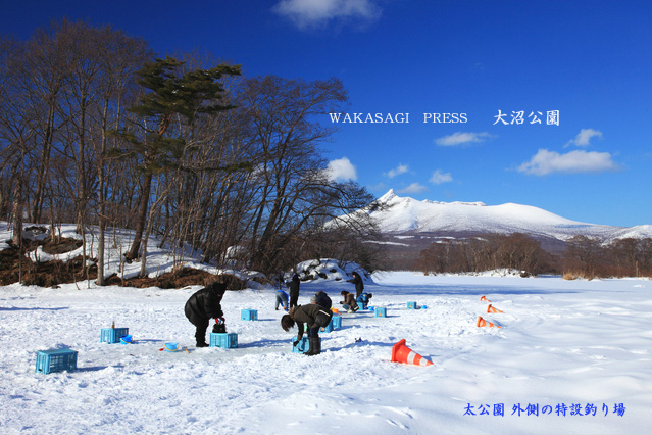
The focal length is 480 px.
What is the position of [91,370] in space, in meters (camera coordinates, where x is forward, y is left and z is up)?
(7.49, 3.67, -2.39)

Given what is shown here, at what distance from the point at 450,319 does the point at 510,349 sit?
205 inches

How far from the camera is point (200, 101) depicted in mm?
24484

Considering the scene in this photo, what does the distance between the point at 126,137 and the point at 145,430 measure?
20.1 meters

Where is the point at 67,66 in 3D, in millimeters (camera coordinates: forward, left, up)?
(23938, 12909, 7526)

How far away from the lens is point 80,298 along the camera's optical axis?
66.7 ft

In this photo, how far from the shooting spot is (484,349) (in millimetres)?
9656

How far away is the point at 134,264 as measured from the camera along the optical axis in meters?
25.6

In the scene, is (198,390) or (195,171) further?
(195,171)

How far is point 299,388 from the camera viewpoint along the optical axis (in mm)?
6609

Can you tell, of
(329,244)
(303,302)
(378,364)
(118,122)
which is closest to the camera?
(378,364)

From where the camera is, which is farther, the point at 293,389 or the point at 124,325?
the point at 124,325

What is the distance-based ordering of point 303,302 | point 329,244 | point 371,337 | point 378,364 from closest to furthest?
point 378,364
point 371,337
point 303,302
point 329,244

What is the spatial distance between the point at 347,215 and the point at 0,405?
80.8 ft

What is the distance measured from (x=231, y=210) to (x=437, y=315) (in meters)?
17.7

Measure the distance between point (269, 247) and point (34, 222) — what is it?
1534 cm

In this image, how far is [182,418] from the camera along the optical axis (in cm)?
529

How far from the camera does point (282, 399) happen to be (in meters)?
5.95

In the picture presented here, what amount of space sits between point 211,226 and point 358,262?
1665 centimetres

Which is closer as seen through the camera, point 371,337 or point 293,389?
point 293,389

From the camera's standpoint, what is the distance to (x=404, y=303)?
21.0 metres

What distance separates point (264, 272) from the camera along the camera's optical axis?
28.9 metres

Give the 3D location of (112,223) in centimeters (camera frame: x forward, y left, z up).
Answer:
(2642, 1177, -31)
